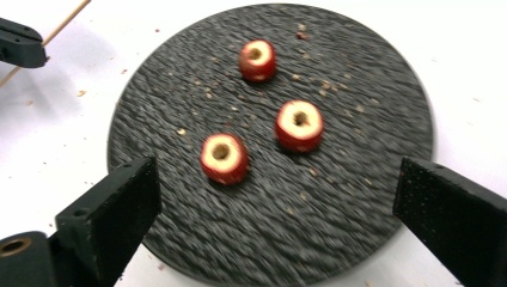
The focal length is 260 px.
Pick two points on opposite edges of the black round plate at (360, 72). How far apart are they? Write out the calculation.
Physical size ≈ 20.2 cm
Opposite edges: (110, 145), (432, 145)
Size in pixels = 432 − 110 = 322 px
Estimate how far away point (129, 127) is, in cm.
18.4
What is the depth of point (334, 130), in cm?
17.2
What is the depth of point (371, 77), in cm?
17.9
